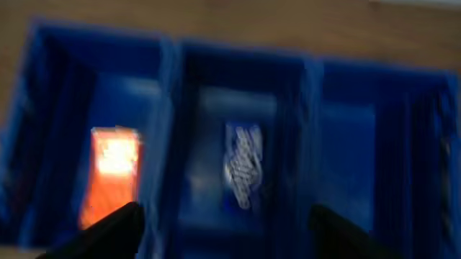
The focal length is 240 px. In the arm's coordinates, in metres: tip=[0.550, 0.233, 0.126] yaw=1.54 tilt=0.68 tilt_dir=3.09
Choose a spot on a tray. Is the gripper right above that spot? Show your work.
Tray: at (310, 108)
Spot straight below the gripper: (228, 189)
Offset right in the image ≈ 0.058 m
Offset up in the image ≈ 0.062 m
Image right, in the arm's axes = (cos(yaw), sin(yaw)) = (cos(1.54), sin(1.54)) = (0.031, 1.000)
Image up, in the arm's axes = (-sin(yaw), cos(yaw)) = (-1.000, 0.031)
Move = offset right * image right + offset up * image up = 0.058 * (0.031, 1.000) + 0.062 * (-1.000, 0.031) = (-0.060, 0.060) m
Target = tip + move = (0.550, 0.233) + (-0.060, 0.060) = (0.490, 0.293) m
Length of the move = sqrt((-0.060)^2 + 0.060^2) = 0.085 m
Lined up (within 0.02 m)? 0.085 >= 0.02, so no
